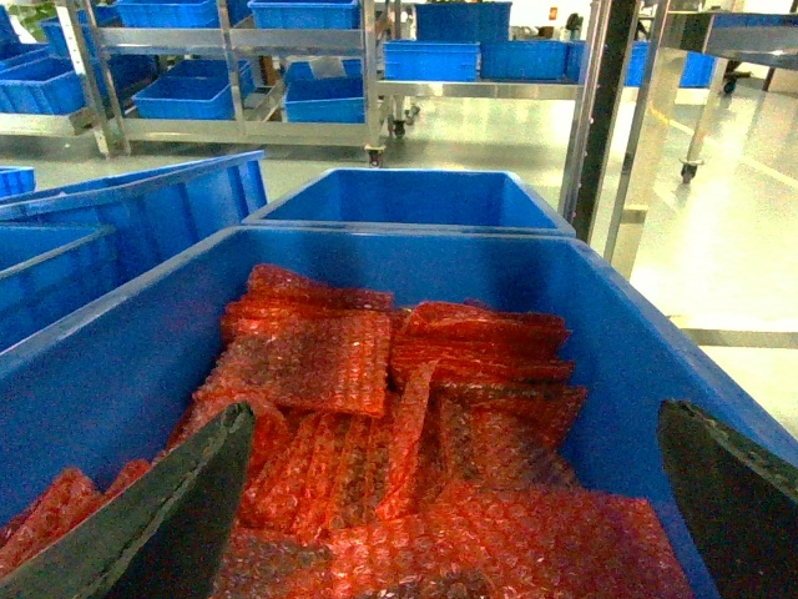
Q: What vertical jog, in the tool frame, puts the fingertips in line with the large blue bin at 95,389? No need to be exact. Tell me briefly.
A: Go 11 cm down.
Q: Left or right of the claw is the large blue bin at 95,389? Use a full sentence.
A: The large blue bin at 95,389 is positioned to the gripper's left.
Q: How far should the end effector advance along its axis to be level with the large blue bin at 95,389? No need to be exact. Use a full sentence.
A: The approach depth from the fingertips to the large blue bin at 95,389 is about 14 cm.
